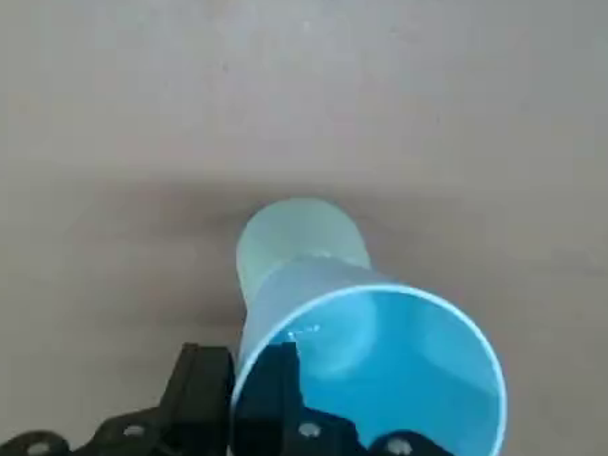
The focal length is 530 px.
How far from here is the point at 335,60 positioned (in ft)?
0.923

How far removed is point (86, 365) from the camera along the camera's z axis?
1.018 ft

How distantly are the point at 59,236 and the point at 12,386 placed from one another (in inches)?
3.92

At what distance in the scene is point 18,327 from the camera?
30.1cm

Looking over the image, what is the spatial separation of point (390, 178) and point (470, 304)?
9.3 cm

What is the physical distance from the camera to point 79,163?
0.924ft

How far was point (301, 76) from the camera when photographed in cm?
28.2

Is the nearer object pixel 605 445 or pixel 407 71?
pixel 407 71

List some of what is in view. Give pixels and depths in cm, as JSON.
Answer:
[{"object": "green cup", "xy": [295, 235], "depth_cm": 26.5}]

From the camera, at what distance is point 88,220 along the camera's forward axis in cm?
29.0

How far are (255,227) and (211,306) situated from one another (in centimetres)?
5.8

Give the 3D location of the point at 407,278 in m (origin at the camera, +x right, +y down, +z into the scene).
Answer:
(0.061, 0.030, 0.315)

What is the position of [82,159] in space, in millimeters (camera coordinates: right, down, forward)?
(-123, -38, 281)

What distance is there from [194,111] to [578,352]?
0.274 meters

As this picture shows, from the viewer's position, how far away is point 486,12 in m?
0.283

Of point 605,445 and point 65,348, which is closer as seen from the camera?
point 65,348

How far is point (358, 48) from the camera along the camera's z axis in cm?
28.1

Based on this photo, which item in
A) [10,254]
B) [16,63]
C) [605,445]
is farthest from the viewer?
[605,445]
